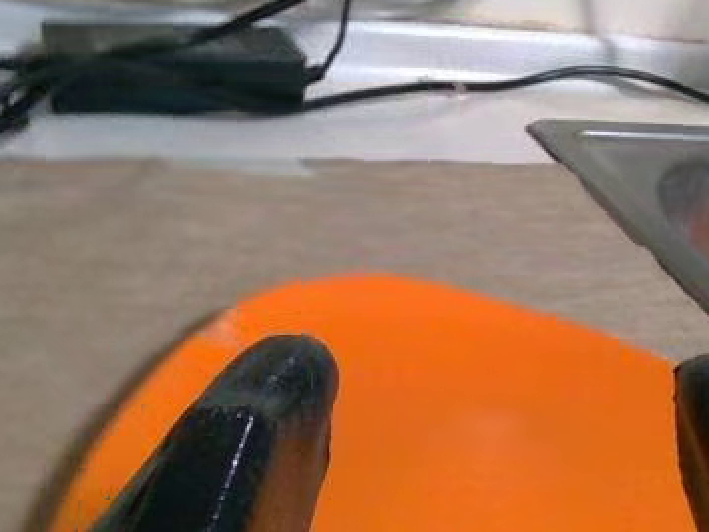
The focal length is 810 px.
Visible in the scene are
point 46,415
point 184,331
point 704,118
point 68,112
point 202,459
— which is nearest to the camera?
point 202,459

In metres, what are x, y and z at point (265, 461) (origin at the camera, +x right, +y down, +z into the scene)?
(-0.008, 0.017, 0.072)

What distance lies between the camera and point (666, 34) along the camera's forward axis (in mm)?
578

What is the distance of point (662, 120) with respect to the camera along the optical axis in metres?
0.537

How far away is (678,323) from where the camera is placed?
323 millimetres

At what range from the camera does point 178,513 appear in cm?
6.5

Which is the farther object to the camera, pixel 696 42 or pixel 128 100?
pixel 696 42

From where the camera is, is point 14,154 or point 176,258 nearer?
point 176,258

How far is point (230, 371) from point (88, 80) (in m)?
0.361

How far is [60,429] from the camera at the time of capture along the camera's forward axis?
9.30 inches

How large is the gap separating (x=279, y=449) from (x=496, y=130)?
427 mm

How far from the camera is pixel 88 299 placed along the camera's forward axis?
29.2cm

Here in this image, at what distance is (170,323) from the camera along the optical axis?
0.285m

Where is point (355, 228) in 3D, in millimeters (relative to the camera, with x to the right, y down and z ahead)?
(1, -16, 356)

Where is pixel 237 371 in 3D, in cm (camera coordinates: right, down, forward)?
(-1.3, 1.2, 9.1)

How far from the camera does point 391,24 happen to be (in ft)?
1.692

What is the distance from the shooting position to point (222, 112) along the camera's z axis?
17.67 inches

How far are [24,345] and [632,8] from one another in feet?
1.535

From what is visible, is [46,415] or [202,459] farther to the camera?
[46,415]

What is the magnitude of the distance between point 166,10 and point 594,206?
0.836 feet

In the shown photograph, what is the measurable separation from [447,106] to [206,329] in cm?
28.8

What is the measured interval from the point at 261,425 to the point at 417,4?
0.483 meters

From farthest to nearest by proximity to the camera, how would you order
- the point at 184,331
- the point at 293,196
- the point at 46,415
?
1. the point at 293,196
2. the point at 184,331
3. the point at 46,415
